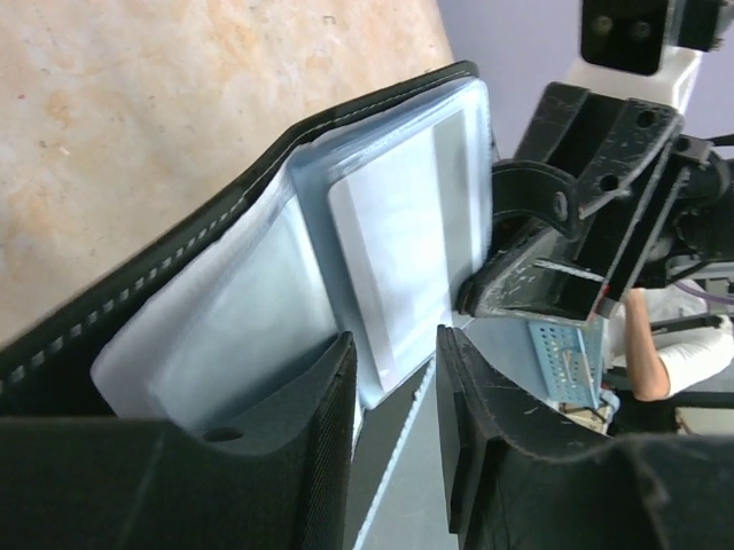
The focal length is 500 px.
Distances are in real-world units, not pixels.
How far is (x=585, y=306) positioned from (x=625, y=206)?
47mm

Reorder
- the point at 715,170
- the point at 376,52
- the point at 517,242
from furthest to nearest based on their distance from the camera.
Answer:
the point at 376,52 → the point at 715,170 → the point at 517,242

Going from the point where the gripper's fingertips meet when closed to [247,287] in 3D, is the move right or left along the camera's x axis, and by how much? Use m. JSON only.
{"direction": "left", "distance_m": 0.037}

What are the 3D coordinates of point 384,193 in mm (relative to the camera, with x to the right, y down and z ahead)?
(5, -21, 127)

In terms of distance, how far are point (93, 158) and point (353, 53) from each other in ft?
0.880

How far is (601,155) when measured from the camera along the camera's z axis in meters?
0.201

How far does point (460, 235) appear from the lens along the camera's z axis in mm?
159

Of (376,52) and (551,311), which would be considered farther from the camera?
(376,52)

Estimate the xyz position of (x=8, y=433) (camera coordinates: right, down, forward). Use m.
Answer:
(-0.025, 0.011, 0.036)

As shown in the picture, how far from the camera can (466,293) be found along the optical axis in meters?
0.173

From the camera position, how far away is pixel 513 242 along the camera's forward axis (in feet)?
0.605

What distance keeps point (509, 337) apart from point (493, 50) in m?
0.407

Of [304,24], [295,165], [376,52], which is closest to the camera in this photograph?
[295,165]

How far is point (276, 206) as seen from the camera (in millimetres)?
114

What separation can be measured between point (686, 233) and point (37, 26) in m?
0.329

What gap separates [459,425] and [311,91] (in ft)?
1.074

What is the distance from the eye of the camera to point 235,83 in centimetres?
31.0

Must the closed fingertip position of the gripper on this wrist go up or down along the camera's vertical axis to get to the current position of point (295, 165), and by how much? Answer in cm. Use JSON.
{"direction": "up", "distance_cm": 4.5}

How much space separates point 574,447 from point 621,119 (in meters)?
0.180

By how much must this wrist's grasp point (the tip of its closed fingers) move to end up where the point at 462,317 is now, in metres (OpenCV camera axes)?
(0.025, -0.003, 0.032)

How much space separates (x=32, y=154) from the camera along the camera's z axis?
0.211m

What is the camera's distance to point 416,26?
0.549 metres

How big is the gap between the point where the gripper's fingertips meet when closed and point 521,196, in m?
0.072

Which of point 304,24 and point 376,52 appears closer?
point 304,24

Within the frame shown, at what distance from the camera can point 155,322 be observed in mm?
95

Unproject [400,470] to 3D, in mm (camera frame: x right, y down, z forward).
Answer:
(30, 171, 432)

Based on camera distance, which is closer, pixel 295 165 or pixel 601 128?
pixel 295 165
